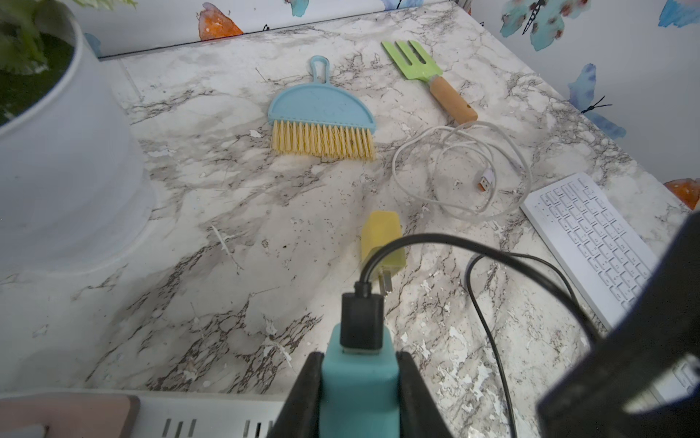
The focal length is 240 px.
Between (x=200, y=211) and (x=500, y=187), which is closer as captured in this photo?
(x=200, y=211)

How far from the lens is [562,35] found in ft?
1.550

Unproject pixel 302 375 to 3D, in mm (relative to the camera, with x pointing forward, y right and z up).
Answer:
(70, -14, -41)

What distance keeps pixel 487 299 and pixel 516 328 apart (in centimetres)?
3.5

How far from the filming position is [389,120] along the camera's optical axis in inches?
12.46

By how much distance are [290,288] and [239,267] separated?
4.4 cm

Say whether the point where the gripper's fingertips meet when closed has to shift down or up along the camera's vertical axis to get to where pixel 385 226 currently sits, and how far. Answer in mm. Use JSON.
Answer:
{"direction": "up", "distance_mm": 47}

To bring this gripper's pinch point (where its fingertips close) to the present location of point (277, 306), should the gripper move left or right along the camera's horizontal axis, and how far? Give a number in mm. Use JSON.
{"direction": "left", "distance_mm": 60}

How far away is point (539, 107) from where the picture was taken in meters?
0.417

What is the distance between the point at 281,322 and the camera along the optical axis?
0.191m

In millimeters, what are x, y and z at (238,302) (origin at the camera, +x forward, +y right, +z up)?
(190, -89, -58)

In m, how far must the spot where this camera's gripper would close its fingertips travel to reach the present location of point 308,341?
0.107

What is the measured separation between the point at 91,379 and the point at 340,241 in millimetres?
186

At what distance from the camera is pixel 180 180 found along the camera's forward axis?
220 millimetres

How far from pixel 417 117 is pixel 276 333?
0.295 meters

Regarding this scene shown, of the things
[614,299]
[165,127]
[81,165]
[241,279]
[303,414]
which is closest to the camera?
[303,414]

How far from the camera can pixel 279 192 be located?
0.778ft

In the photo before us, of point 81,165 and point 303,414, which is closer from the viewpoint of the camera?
point 303,414

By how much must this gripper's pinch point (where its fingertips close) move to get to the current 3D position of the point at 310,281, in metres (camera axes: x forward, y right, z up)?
(0.113, -0.037, 0.004)

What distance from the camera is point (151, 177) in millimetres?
216

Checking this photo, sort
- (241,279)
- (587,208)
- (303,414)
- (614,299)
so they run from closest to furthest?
(303,414) < (241,279) < (614,299) < (587,208)

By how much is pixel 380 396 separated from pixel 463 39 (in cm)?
57.2

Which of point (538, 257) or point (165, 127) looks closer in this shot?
point (165, 127)

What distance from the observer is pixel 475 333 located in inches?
8.73

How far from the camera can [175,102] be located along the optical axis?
0.254 meters

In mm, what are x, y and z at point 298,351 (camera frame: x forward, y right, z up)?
(185, -42, -91)

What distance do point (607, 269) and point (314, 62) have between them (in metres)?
0.435
